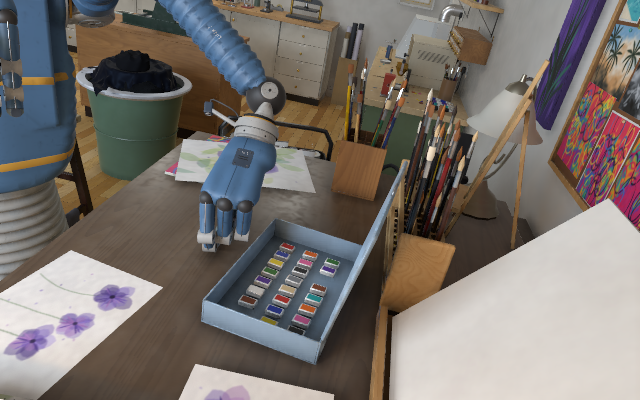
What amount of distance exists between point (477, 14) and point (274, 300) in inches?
115.29

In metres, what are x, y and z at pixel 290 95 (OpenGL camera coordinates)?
(-0.340, 1.204, -5.309)

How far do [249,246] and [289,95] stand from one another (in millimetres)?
4546

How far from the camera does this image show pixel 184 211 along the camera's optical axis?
40.73 inches

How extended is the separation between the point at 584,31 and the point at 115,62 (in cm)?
262.7

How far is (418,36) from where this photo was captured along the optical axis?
3.149m

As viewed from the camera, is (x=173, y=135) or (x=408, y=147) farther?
(x=173, y=135)

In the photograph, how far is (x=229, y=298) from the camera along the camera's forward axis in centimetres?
80.7

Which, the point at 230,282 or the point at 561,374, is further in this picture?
the point at 230,282

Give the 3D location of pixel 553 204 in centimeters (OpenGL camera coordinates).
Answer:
(62.7, -1.2, -123.7)

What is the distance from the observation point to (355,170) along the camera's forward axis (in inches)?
47.66

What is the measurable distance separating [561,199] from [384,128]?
1524 millimetres

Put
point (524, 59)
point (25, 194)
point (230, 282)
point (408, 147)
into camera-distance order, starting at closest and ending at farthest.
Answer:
point (230, 282), point (25, 194), point (524, 59), point (408, 147)

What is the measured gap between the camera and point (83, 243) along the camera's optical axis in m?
0.875

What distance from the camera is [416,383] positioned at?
2.118 feet

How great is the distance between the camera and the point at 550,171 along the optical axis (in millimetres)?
1307

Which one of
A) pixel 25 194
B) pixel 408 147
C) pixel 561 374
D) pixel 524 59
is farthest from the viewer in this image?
pixel 408 147

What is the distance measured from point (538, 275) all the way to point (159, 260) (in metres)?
0.648

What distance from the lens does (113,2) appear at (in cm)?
121.5

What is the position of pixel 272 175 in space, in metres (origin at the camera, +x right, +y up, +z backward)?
(-0.129, 0.067, -1.255)

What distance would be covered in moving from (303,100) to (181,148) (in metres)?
4.132

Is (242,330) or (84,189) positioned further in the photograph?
(84,189)

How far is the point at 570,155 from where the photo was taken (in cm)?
116.9
